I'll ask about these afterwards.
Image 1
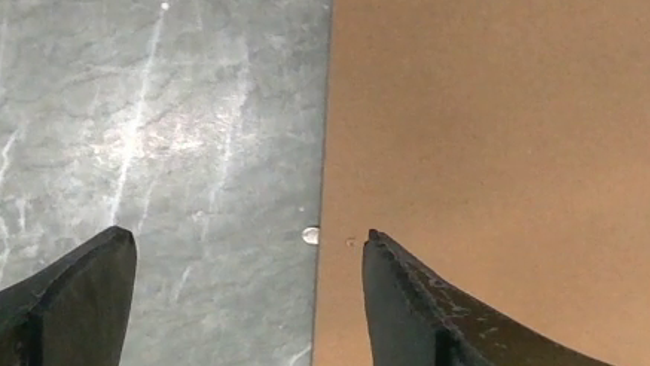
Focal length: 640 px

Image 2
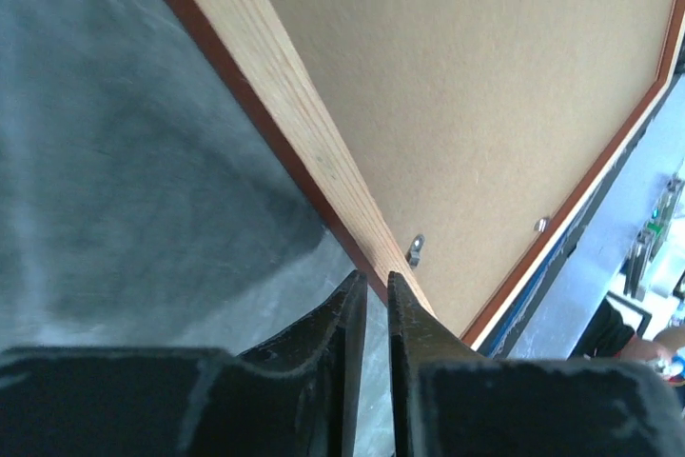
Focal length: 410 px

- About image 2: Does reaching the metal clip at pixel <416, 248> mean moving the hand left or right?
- right
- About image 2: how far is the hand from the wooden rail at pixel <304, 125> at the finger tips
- 0.064 m
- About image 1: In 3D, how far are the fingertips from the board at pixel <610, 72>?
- 0.191 m
